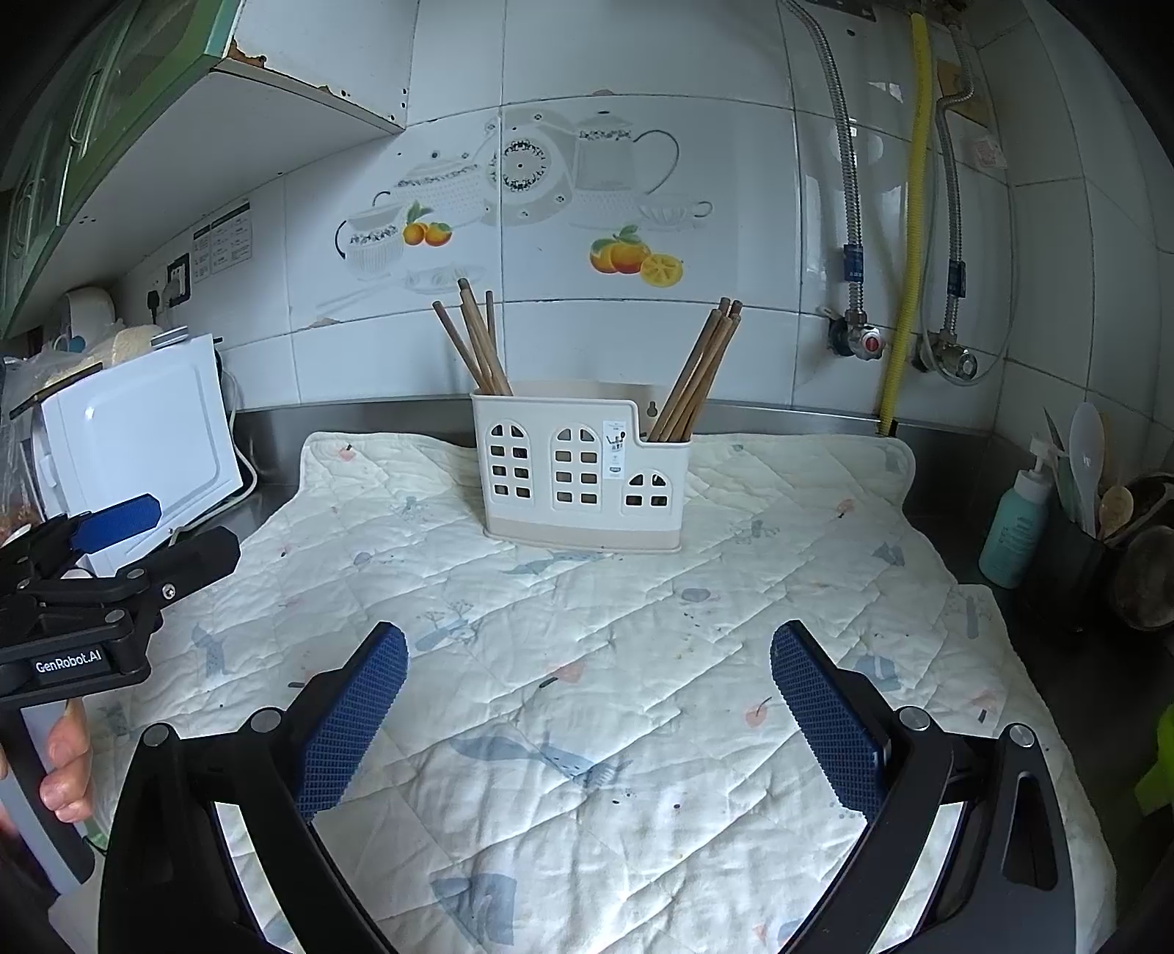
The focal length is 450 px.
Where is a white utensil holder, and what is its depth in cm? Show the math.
Position in the image: (569, 472)
Edge pixels: (480, 466), (687, 466)
Apparent span = 687 - 480 = 207 px
Actual span: about 18.6 cm
Distance from the camera = focal length * actual span / apparent span = 450 * 18.6 / 207 = 40.4 cm
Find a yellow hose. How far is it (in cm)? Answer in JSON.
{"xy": [915, 207], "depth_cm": 29.6}
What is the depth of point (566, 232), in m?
0.43
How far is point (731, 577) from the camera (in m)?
0.37
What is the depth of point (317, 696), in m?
0.07
